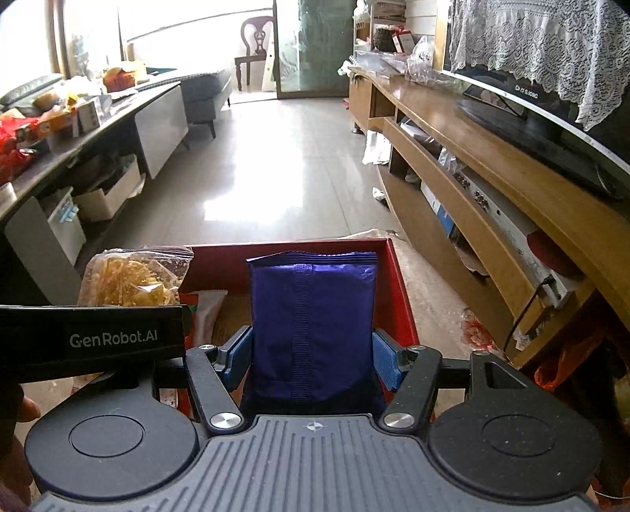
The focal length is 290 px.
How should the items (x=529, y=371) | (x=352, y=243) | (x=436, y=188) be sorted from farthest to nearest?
(x=436, y=188) > (x=529, y=371) > (x=352, y=243)

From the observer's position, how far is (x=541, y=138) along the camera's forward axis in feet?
1.523

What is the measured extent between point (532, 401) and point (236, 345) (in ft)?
0.333

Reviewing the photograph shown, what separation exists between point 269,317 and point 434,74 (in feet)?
3.380

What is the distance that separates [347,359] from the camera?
12.1cm

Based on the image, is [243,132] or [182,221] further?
[243,132]

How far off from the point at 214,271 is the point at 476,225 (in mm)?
363

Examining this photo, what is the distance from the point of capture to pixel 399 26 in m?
1.121

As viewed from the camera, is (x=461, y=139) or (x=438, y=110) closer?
(x=461, y=139)

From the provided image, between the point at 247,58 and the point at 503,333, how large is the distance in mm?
3342

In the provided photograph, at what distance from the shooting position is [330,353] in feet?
0.401

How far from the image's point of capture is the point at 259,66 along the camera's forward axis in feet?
8.462

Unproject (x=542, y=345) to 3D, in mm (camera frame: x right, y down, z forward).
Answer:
(310, 108, 300)

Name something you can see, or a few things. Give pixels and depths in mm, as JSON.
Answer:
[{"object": "red-and-white packet", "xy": [208, 307], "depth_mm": 276}, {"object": "wooden TV stand", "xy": [518, 180], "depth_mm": 311}, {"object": "red box", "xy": [401, 291], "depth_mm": 235}, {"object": "dark blue snack packet", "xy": [310, 327], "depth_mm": 125}]

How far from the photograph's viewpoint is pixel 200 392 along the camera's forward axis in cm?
6.7

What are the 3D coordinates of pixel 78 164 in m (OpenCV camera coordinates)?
(-0.702, -0.303, 0.622)

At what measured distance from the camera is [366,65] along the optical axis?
1.011 meters

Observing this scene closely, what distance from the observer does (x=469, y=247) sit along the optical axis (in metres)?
0.592
